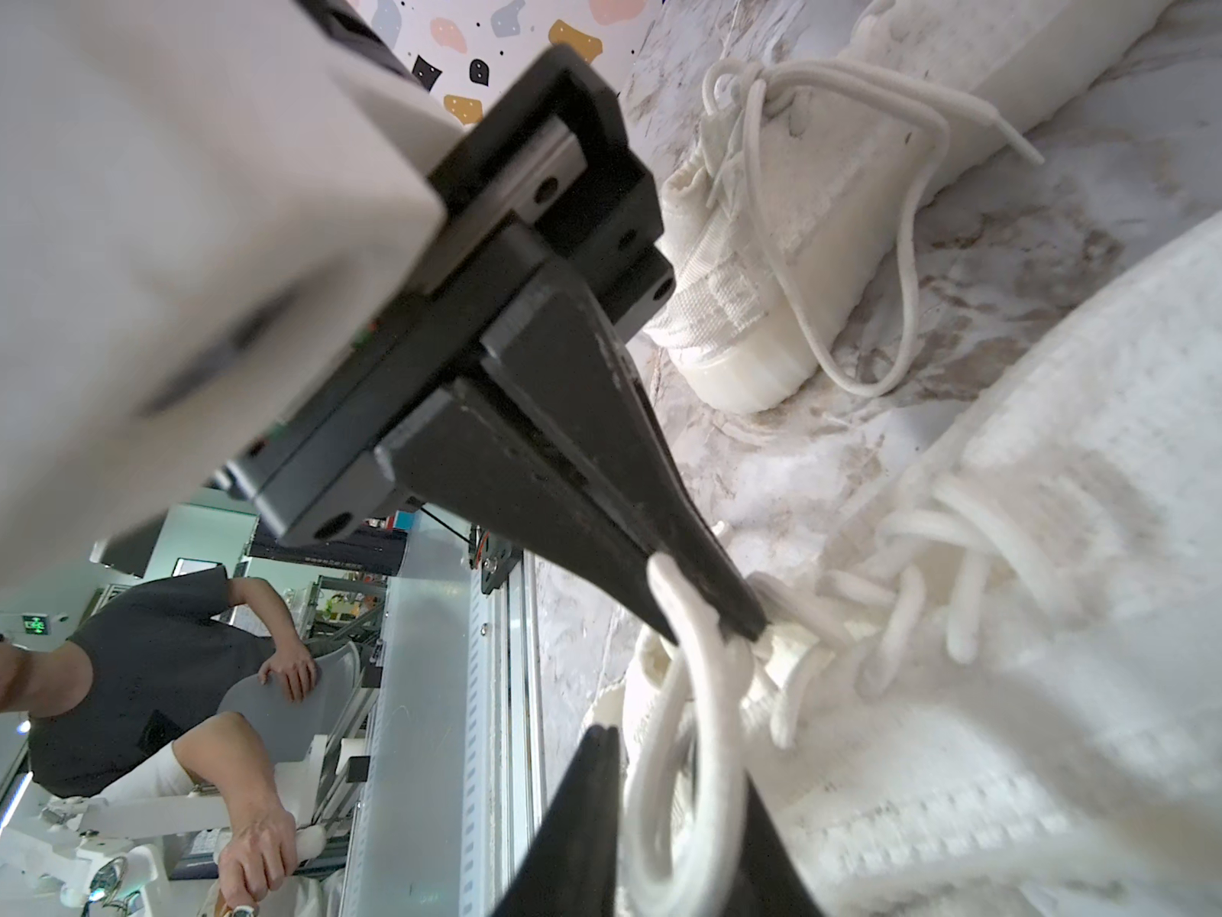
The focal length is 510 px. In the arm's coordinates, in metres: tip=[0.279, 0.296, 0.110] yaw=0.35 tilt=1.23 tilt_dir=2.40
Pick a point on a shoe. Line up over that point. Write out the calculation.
Shoe: at (832, 173)
Going straight down, the gripper lands at: (923, 758)
Error right in the image ≈ 0.038 m (measured in the arm's xy plane; from this camera angle, the point appears left of the landing spot)
Error up in the image ≈ 0.152 m
Image right, in the arm's axes = (cos(yaw), sin(yaw)) = (cos(0.35), sin(0.35)) = (0.939, 0.343)
Image up, in the arm's axes = (-sin(yaw), cos(yaw)) = (-0.343, 0.939)
Move = error right * image right + error up * image up = 0.038 * (0.939, 0.343) + 0.152 * (-0.343, 0.939) = (-0.016, 0.156) m
Goal = tip + move = (0.279, 0.296) + (-0.016, 0.156) = (0.263, 0.452) m
Distance to move = sqrt((-0.016)^2 + 0.156^2) = 0.157 m
Already lined up (within 0.02 m)? 0.157 >= 0.02, so no
